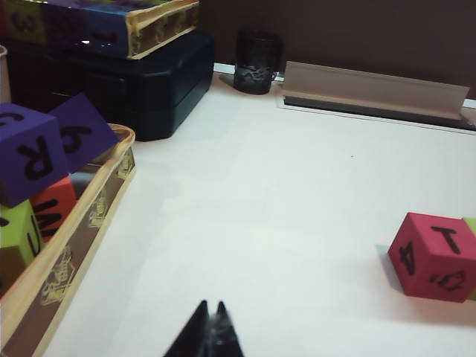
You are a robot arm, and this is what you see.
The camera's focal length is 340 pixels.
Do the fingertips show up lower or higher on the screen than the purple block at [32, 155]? lower
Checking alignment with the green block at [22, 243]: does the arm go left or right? left
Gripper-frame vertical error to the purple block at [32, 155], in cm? down: 2.1 cm
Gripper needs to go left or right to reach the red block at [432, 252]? right
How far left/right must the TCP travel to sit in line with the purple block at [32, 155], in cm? left: 13.9 cm
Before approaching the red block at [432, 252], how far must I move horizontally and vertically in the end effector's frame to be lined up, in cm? right: 15.0 cm / down: 9.4 cm
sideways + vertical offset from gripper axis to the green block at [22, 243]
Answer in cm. left: 13.2 cm / down: 6.0 cm
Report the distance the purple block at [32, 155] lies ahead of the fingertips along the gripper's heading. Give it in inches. 5.8 in
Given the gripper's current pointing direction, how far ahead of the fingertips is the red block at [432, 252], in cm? 13.5 cm
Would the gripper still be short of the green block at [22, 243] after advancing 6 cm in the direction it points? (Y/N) Y
